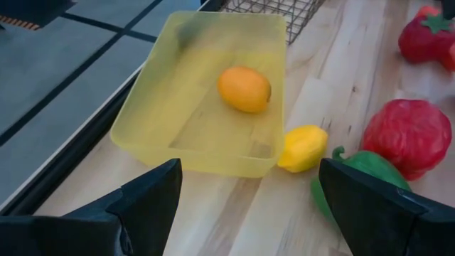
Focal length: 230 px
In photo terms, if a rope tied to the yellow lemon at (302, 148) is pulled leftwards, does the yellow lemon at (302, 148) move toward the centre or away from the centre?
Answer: toward the centre
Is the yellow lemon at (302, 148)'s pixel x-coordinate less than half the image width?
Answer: no
